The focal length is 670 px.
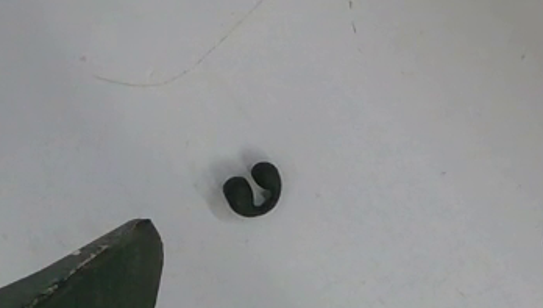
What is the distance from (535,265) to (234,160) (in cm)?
14.8

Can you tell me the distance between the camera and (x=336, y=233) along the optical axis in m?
0.31

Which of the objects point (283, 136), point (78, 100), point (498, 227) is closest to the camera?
point (498, 227)

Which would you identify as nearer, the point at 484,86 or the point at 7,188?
the point at 484,86

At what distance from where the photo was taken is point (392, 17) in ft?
1.02

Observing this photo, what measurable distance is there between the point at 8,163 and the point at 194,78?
101mm

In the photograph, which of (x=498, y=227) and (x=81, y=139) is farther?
(x=81, y=139)

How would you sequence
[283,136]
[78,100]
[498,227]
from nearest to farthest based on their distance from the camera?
1. [498,227]
2. [283,136]
3. [78,100]

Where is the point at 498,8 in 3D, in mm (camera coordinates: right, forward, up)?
(105, 300, 67)

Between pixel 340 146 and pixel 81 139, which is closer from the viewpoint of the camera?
pixel 340 146

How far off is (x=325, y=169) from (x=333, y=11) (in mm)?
74

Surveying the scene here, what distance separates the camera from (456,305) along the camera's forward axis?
0.30 metres

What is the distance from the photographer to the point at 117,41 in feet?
1.10

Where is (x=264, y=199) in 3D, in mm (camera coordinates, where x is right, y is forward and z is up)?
(-2, 319, -21)

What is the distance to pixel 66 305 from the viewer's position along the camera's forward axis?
4.27 inches

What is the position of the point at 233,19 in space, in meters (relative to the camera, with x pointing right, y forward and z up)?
(-0.017, 0.325, 0.064)

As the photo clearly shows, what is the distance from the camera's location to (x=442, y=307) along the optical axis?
303mm

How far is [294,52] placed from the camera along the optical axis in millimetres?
319

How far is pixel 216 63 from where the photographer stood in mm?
326

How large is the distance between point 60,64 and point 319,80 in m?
0.13

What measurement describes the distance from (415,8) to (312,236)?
117 mm

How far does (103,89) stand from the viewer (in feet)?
1.11

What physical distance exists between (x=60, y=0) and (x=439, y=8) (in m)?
0.18
